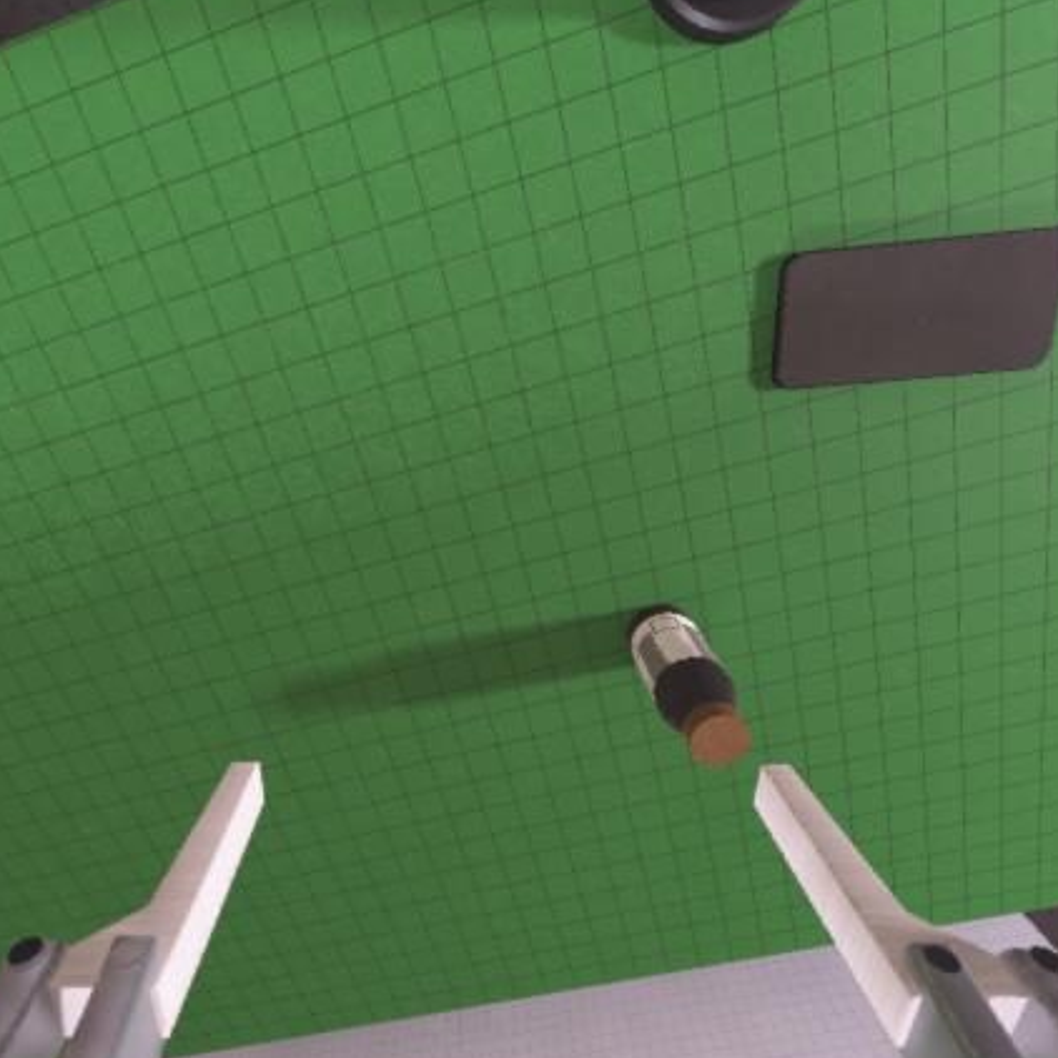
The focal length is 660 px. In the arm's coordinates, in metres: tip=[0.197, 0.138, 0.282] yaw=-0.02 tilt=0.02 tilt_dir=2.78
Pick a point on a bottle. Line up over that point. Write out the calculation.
Bottle: pixel (688, 683)
Spot straight below the gripper: (486, 473)
Gap right in the picture ≈ 0.109 m
Gap up in the picture ≈ -0.092 m
Picture right, in the arm's axes = (cos(yaw), sin(yaw)) = (cos(-0.02), sin(-0.02)) = (1.000, -0.020)
Picture up, in the arm's axes = (-sin(yaw), cos(yaw)) = (0.020, 1.000)
Move = gap right × picture right + gap up × picture up = 0.109 × (1.000, -0.020) + (-0.092) × (0.020, 1.000) = (0.107, -0.094) m
Target = tip + move = (0.197, 0.138) + (0.107, -0.094) = (0.304, 0.044) m
Distance to move = √(0.107² + (-0.094)²) = 0.142 m
Lined up before the move (within 0.02 m)? 0.142 ≥ 0.02, so no
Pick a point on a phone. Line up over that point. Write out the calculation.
Phone: pixel (918, 309)
Spot straight below the gripper: (486, 473)
Gap right in the picture ≈ 0.233 m
Gap up in the picture ≈ 0.094 m
Picture right, in the arm's axes = (cos(yaw), sin(yaw)) = (cos(-0.02), sin(-0.02)) = (1.000, -0.020)
Picture up, in the arm's axes = (-sin(yaw), cos(yaw)) = (0.020, 1.000)
Move = gap right × picture right + gap up × picture up = 0.233 × (1.000, -0.020) + 0.094 × (0.020, 1.000) = (0.235, 0.089) m
Target = tip + move = (0.197, 0.138) + (0.235, 0.089) = (0.432, 0.227) m
Distance to move = √(0.235² + 0.089²) = 0.251 m
Lined up before the move (within 0.02 m)? 0.251 ≥ 0.02, so no
